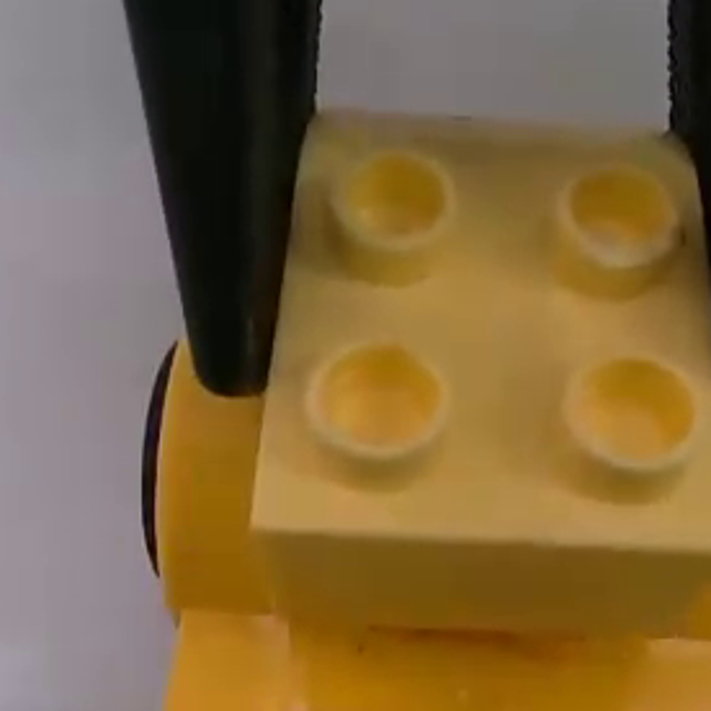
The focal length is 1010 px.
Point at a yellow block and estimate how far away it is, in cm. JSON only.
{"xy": [498, 452], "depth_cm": 6.9}
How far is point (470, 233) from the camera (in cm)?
7.7
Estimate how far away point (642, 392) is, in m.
0.071
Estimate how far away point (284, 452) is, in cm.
6.9
